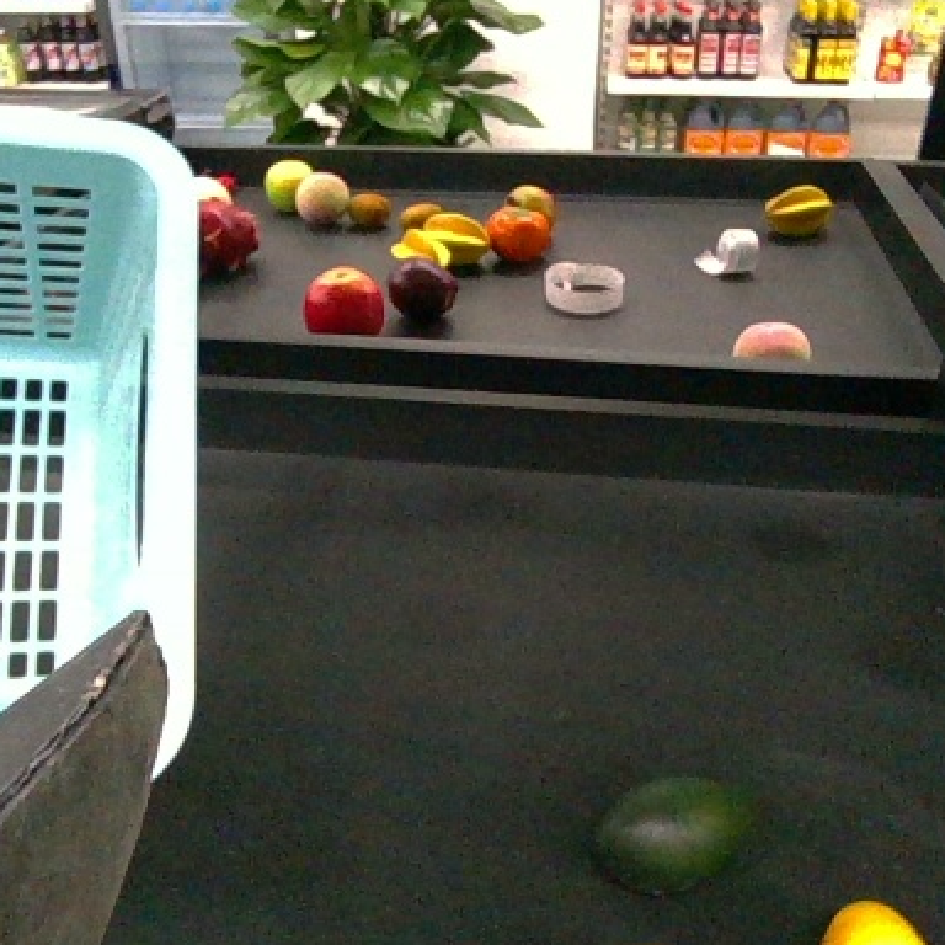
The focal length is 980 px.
Prompt: With image rows numbered from the top starting at zero, is the row number of the red fruit located at (230,232) smaller than that of the green fruit located at (677,828)?
Response: Yes

Prompt: To move the view from the red fruit located at (230,232) over to the green fruit located at (677,828), should the frame pan left or right?
Response: Right

Prompt: Using the usual image convention with the origin at the top-left corner, which has a greater row index: the green fruit located at (677,828) or the red fruit located at (230,232)?
Response: The green fruit

Prompt: Suppose a gust pushed the red fruit located at (230,232) rightward in the camera's view. Would that bring it nearer to the green fruit located at (677,828) side to side?
Response: Yes

Prompt: If the camera were focused on the red fruit located at (230,232), would switching to the green fruit located at (677,828) mean focusing nearer?
Response: Yes

